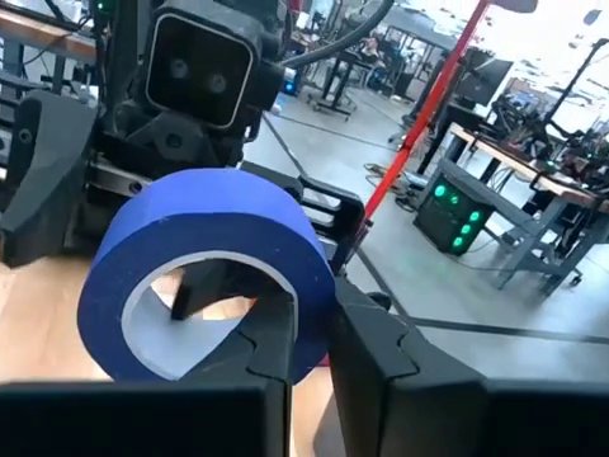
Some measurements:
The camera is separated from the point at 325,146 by 15.4ft.
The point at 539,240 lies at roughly 10.0ft from the camera.
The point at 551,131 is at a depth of 11.4ft.
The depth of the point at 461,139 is 12.3ft.
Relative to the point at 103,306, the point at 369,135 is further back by 18.0ft.
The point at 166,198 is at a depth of 0.3ft.
